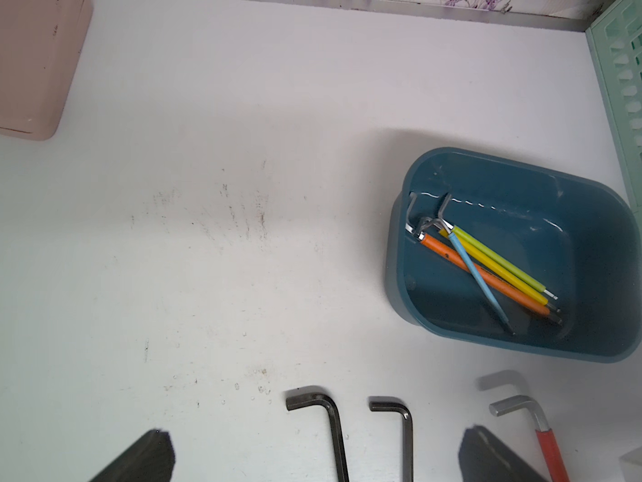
Query: Would a 60 centimetres advance of the TCP along its approach vector fall short of the pink case near (19, 71)? (yes/no)
Result: no
Query: Would a 7 centimetres advance of the TCP along its approach vector fall short of the storage box near (397, 283)? (yes/no)
Result: yes
Query: Shift needed to aim at the pink case near (19, 71), excluding any forward motion in centimeters? Leave out the unit. Count left and up as positive.
Result: [27.4, 11.3]
Query: Is the gripper pointing at the storage box near (397, 283) tightly enough, meaning within 5 centimetres? (yes/no)
Result: no
